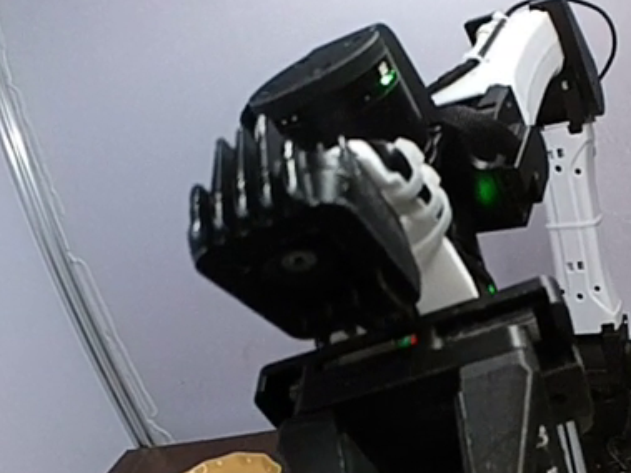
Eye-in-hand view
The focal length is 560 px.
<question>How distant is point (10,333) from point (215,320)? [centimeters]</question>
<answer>33.4</answer>
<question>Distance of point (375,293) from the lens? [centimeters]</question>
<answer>12.2</answer>
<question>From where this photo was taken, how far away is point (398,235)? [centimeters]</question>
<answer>12.0</answer>
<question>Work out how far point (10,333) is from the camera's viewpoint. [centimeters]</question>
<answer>78.3</answer>
